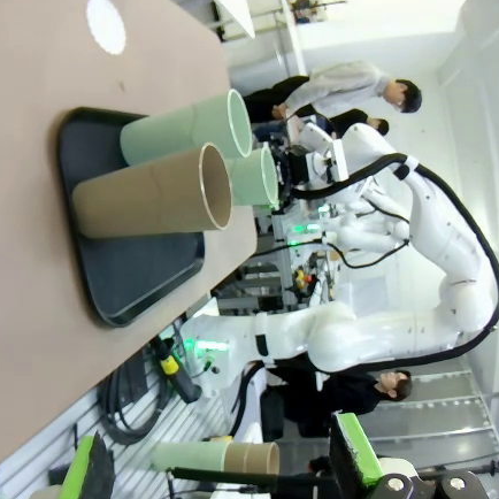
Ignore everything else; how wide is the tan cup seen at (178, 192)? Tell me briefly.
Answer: That'd be about 2.8 inches.
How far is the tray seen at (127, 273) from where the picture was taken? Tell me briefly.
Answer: Looks like 20.8 inches.
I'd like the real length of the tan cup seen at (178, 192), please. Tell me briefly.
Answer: My estimate is 6.5 inches.
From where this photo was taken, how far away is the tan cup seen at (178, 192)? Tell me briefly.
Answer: Close to 14.7 inches.
